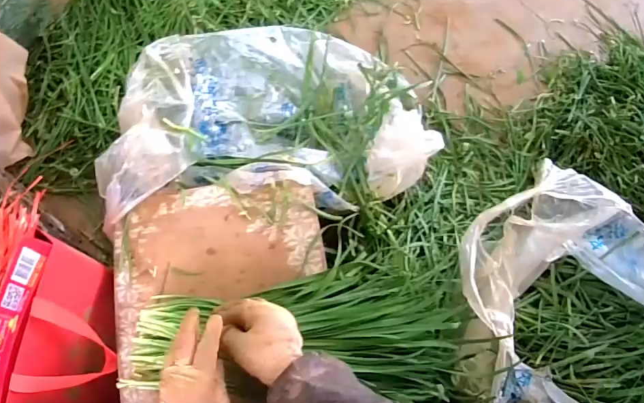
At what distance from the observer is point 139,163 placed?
2.016ft

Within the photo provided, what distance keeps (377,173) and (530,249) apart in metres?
0.298

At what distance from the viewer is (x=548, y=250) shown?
0.570 meters

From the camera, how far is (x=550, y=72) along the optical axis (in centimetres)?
110.5

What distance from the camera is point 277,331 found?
0.436 m

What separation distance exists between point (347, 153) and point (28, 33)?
1.152m

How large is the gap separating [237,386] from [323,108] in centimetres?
53.4

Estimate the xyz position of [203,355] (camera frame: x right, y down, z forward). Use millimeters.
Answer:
(-112, 156, 387)

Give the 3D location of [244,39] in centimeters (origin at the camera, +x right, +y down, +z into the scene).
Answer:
(-14.4, -32.1, 77.7)

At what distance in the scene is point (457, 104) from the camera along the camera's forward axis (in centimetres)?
104.2

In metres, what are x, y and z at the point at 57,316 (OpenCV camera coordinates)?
(-0.335, 0.159, 0.452)

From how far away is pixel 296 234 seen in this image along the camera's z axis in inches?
24.10

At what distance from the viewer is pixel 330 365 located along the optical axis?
421 mm

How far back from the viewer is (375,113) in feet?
2.486

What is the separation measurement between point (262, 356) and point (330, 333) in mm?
111

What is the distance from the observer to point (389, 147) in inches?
27.82
